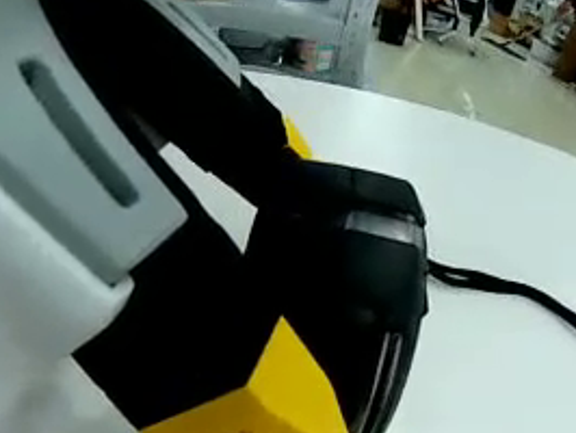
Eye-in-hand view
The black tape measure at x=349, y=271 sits 9.4 centimetres from the camera.
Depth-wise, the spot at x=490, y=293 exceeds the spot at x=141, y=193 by 15.2 centimetres.
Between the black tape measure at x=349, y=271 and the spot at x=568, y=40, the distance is 518.3 centimetres.
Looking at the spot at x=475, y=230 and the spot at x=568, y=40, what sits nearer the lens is the spot at x=475, y=230.
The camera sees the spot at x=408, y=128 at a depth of 36.2 centimetres.
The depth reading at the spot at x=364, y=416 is 9.1 centimetres.
